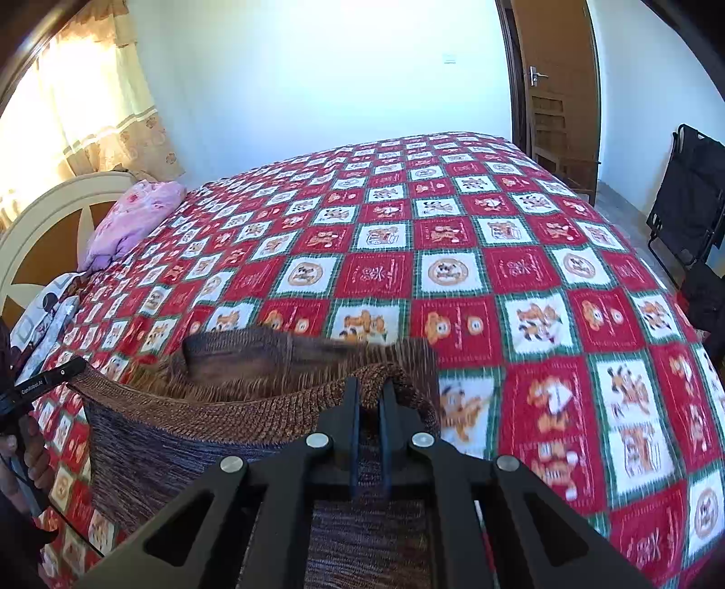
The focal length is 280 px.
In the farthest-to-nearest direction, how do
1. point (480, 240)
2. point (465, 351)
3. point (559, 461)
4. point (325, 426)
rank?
point (480, 240) → point (465, 351) → point (559, 461) → point (325, 426)

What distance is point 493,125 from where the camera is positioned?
5.048 ft

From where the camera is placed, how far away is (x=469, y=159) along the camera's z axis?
0.604 metres

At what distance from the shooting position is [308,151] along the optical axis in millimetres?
1825

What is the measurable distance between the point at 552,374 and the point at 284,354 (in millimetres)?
259

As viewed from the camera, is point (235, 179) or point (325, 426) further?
point (235, 179)

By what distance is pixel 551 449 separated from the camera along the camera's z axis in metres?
0.163

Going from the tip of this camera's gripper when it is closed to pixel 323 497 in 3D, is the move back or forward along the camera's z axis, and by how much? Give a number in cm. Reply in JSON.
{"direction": "back", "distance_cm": 6.9}

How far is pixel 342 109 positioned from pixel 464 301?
76.80 inches

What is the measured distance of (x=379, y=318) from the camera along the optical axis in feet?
0.996

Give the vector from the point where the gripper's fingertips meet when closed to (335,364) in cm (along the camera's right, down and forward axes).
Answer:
(-2.9, 1.3, 12.5)

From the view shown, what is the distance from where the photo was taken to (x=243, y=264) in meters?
0.448

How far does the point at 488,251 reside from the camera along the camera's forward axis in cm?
34.5

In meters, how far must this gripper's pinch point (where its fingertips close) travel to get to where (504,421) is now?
0.140

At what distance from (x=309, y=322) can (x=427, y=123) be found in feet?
6.365

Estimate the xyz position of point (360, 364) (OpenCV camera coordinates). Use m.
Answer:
(-0.004, 0.046, 0.243)

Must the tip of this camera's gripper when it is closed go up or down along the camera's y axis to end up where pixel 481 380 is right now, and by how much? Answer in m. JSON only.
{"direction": "down", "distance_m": 0.024}

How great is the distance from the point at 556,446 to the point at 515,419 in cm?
4.5

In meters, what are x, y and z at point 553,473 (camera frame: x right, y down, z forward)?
(0.144, 0.123, 0.149)

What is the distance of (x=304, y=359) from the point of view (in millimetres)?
267

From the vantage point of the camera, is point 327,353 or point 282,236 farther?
point 282,236

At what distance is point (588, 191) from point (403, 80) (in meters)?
1.557

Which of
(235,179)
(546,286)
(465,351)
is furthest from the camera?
(235,179)

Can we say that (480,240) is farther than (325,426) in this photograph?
Yes

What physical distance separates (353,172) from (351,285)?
51.0cm

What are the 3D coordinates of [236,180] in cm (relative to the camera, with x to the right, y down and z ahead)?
(-60.1, -61.4, 109.2)

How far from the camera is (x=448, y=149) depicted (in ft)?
2.329
